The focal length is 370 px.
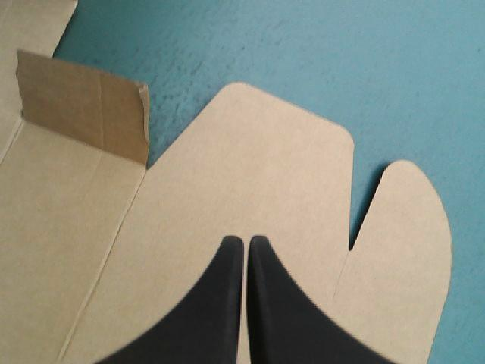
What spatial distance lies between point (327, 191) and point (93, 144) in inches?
7.75

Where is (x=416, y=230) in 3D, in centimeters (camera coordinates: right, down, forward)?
(15.8, 6.0, 33.9)

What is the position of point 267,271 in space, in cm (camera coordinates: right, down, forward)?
(0.7, 2.7, 9.4)

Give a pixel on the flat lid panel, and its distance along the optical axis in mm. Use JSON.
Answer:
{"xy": [265, 167], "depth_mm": 320}

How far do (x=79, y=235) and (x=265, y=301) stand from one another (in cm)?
23.9

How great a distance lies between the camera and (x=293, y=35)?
0.339 m

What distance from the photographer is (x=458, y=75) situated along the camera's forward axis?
369 millimetres

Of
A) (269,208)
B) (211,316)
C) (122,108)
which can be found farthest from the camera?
(269,208)

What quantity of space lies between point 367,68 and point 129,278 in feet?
0.905

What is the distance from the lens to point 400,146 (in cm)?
34.7

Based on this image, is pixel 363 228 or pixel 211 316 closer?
pixel 211 316

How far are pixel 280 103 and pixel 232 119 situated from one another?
0.152 feet

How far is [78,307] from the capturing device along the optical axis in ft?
0.907

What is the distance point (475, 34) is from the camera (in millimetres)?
379

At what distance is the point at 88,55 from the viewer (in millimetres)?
302

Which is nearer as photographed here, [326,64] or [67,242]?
[67,242]

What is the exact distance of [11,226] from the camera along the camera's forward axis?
0.275 metres

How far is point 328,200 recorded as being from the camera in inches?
12.87
